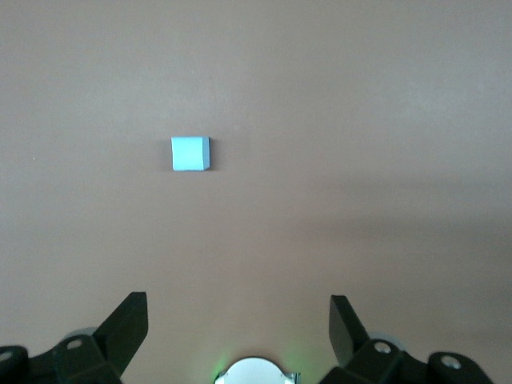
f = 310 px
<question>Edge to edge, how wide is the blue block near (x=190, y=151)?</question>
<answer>roughly 6.9 cm</answer>
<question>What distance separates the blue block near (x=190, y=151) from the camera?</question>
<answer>roughly 57.3 cm</answer>
